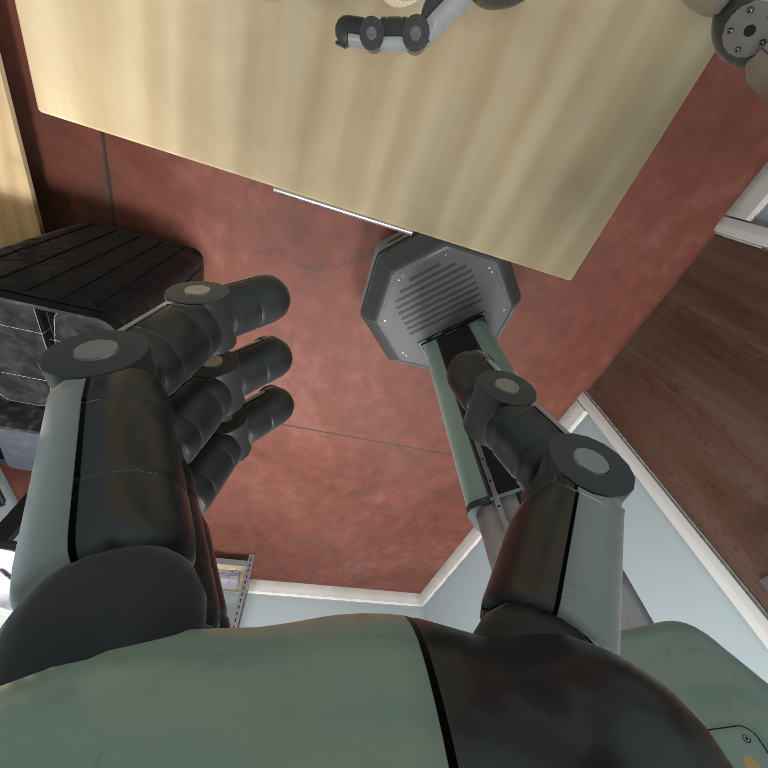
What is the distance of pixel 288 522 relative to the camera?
7.692 ft

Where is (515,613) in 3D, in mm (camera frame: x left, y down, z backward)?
(-23, 40, -61)

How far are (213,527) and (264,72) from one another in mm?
2572

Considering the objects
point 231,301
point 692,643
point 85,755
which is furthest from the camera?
point 692,643

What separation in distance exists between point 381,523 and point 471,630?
2.879 ft

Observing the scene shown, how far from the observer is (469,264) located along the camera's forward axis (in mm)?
1101

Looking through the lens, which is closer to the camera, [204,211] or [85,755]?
[85,755]

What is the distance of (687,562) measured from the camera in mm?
1188

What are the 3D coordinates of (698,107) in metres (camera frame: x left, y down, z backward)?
(-0.979, -0.860, -1.096)

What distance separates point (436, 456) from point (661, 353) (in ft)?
3.77

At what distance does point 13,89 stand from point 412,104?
1.37 meters

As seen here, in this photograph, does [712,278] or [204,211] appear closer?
[204,211]

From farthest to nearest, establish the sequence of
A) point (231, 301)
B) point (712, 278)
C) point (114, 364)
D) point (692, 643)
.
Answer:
point (712, 278) → point (692, 643) → point (231, 301) → point (114, 364)

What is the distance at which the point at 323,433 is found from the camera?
1.87 meters

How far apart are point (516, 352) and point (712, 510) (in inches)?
33.94

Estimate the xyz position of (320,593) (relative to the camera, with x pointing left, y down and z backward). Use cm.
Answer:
(51.5, 169.9, -285.6)

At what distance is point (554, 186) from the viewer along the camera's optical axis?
1.330ft

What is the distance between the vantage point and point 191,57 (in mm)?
327

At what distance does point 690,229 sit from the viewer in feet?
4.33

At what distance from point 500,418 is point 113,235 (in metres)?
1.48

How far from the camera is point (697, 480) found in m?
1.21

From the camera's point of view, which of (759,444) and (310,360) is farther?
(310,360)

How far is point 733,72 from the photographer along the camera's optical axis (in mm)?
1049
